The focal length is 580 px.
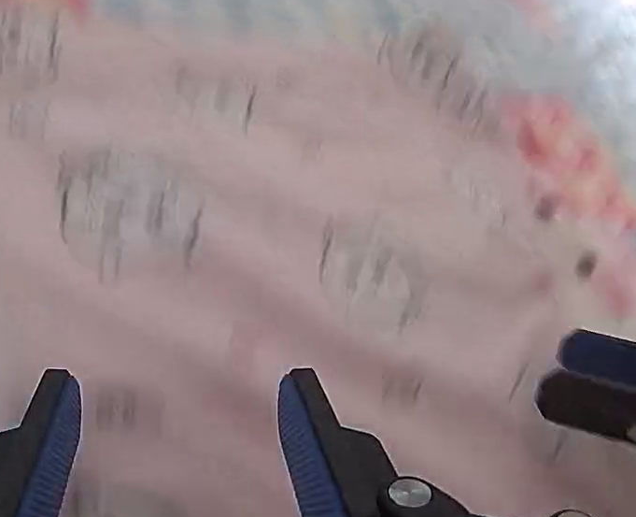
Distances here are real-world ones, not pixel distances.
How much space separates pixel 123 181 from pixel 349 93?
0.388 feet

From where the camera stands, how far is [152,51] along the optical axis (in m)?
0.195

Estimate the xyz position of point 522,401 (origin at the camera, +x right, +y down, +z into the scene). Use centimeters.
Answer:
(7.4, 4.9, 19.2)

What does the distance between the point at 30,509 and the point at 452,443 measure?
0.426 feet

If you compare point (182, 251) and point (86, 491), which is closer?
point (86, 491)

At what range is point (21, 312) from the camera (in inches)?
4.80

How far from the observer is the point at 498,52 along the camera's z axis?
38.1 centimetres

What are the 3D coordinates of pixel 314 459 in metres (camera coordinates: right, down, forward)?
(0.000, 0.034, 0.094)

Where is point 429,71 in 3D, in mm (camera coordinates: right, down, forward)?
(62, -96, 290)

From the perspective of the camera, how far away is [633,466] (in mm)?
216

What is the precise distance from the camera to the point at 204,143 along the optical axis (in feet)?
0.590

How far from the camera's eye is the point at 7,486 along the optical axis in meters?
0.071

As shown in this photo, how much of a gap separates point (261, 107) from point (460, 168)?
99 mm

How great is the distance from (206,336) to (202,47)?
0.123m

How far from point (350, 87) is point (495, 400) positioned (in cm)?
14.0

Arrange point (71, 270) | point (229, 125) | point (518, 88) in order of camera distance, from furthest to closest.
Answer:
point (518, 88) → point (229, 125) → point (71, 270)

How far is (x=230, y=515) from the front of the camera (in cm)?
12.2

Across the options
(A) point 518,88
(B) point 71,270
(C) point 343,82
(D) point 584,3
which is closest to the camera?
(B) point 71,270

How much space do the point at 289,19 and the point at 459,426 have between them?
19.5cm

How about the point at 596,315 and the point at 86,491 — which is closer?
the point at 86,491

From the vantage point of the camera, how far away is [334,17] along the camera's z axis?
0.284m

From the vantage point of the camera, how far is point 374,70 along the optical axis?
0.860ft

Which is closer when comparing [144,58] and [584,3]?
[144,58]
